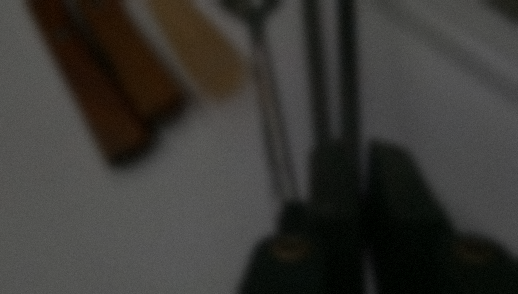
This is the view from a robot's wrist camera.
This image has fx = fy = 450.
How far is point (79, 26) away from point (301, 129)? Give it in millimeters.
97
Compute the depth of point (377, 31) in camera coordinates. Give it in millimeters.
169
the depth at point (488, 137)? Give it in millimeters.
141
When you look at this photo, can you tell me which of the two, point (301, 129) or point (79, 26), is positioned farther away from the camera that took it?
point (79, 26)
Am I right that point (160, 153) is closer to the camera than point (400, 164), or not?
no
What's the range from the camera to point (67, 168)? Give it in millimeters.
161
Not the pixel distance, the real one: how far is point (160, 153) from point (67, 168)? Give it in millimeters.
32
